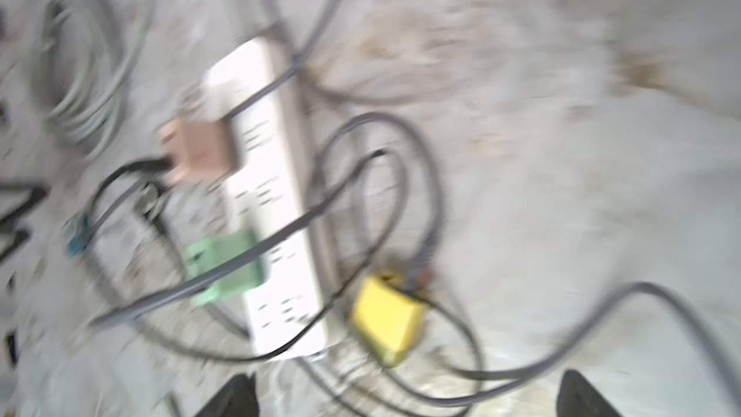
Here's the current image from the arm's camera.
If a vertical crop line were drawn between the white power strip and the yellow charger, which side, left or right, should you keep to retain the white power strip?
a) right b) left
b
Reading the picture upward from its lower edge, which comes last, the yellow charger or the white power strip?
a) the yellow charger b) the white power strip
b
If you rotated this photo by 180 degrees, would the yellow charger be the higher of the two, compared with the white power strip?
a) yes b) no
a
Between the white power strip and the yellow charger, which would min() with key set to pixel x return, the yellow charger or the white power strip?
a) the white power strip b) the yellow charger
a
